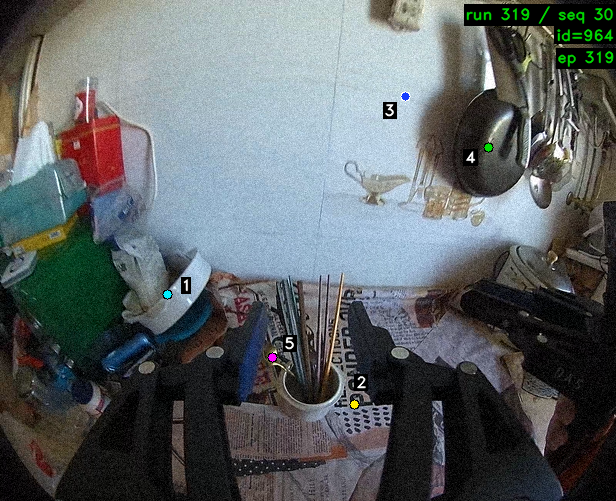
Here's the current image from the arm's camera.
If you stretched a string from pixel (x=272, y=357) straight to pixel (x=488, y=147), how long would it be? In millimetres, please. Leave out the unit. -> 484
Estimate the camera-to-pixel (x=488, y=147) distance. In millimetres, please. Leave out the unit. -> 298
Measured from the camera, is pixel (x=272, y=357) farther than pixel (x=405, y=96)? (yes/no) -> no
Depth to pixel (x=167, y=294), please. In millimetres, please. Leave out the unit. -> 313
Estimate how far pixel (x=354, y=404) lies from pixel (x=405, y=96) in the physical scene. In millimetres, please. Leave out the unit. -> 544
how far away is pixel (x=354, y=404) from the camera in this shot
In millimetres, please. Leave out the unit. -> 345
